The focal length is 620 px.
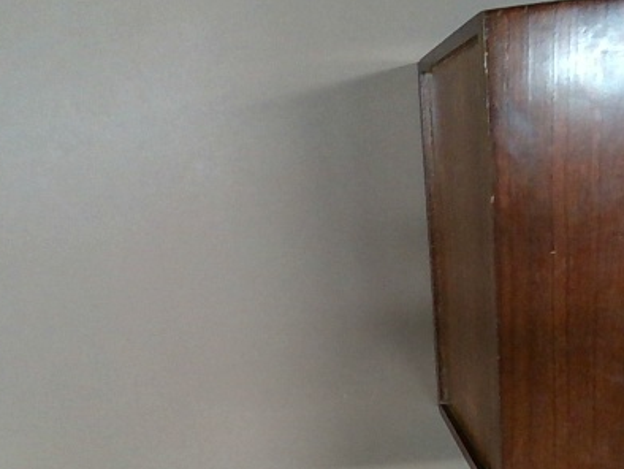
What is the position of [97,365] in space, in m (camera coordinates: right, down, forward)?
(-0.226, 0.137, 0.622)

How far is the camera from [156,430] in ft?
2.071

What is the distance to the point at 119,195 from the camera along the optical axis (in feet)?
1.976

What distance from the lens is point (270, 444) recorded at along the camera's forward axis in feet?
2.085

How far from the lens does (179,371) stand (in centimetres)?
62.4

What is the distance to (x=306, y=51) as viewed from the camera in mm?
590

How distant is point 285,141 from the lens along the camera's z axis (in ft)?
1.967

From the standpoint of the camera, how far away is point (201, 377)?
625mm

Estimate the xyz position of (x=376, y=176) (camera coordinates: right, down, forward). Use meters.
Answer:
(0.060, -0.055, 0.605)

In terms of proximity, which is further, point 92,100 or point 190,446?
point 190,446

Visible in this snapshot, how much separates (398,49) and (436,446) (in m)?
0.398

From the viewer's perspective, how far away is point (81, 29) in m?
0.583

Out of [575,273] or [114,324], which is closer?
[575,273]

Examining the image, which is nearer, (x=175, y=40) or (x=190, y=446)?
(x=175, y=40)

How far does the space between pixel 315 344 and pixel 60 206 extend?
0.293m

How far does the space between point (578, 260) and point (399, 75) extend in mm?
266

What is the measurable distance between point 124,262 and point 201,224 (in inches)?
3.51
